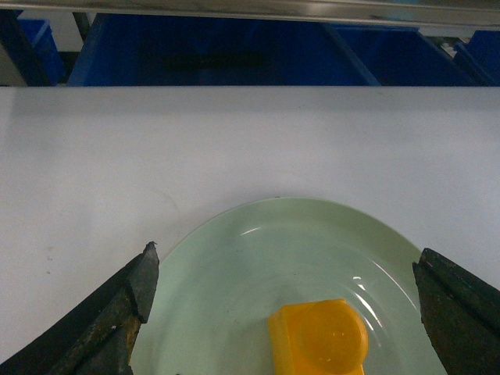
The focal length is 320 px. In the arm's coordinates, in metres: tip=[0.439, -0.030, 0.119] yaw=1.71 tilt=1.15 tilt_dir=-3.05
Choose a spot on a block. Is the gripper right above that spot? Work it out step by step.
Block: pixel (321, 341)
Going straight down, the gripper lands at: (258, 325)
Error right in the picture ≈ 0.018 m
Error up in the picture ≈ -0.018 m
Picture right, in the arm's axes = (cos(yaw), sin(yaw)) = (cos(1.71), sin(1.71)) = (-0.139, 0.990)
Picture up, in the arm's axes = (-sin(yaw), cos(yaw)) = (-0.990, -0.139)
Move = error right * picture right + error up * picture up = 0.018 * (-0.139, 0.990) + (-0.018) * (-0.990, -0.139) = (0.015, 0.020) m
New position = tip + move = (0.439, -0.030) + (0.015, 0.020) = (0.454, -0.010) m
Length of the move = sqrt(0.015^2 + 0.020^2) = 0.025 m
Lined up (within 0.02 m)? 0.025 >= 0.02, so no
